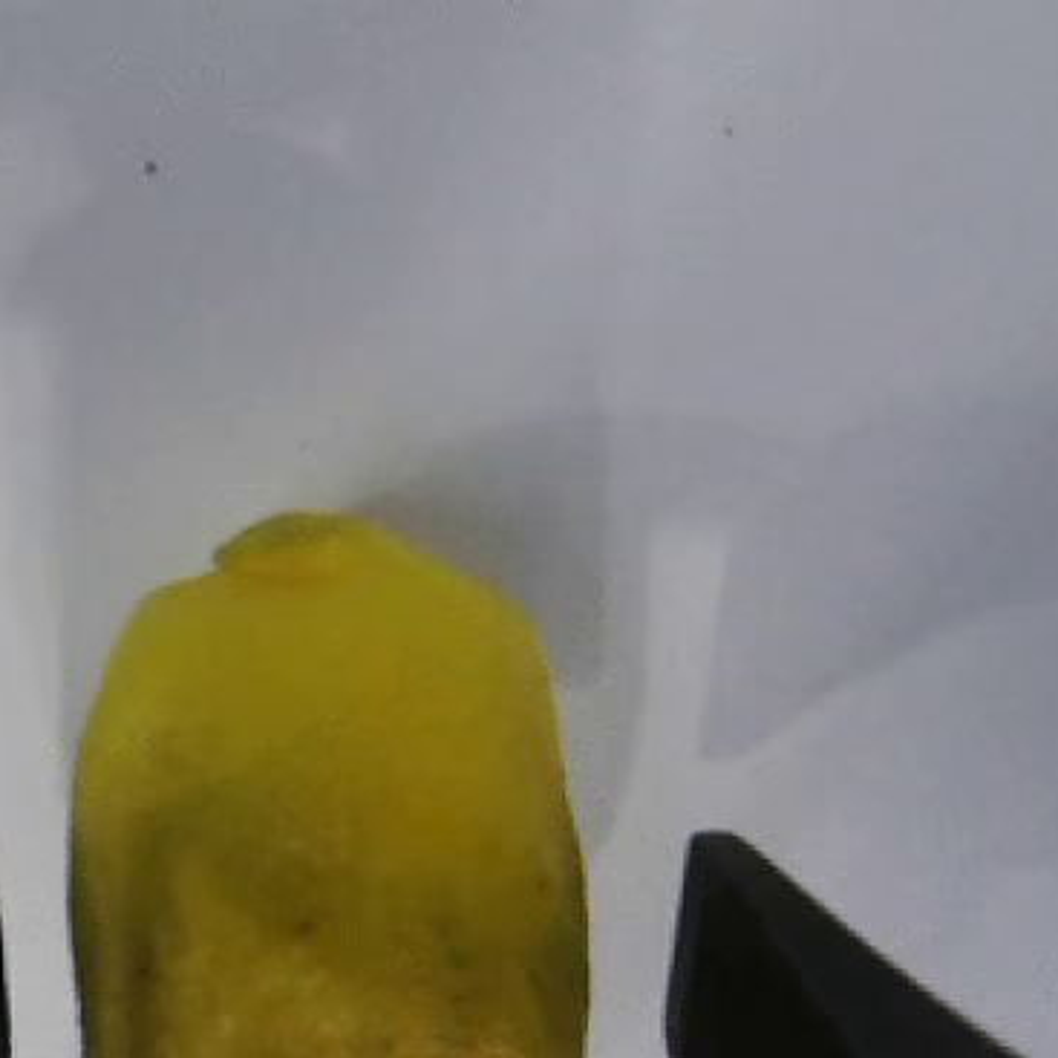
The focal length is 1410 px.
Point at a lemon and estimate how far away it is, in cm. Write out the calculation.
Pixel: (327, 993)
Edge pixels: (73, 918), (586, 918)
Size in pixels = 586 - 73 = 513 px
Actual size: about 3.9 cm
Depth = focal length * actual size / size in pixels = 1410 * 3.9 / 513 = 10.7 cm
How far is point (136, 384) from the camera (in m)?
0.128
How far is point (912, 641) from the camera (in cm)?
13.8
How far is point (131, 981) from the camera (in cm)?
10.3
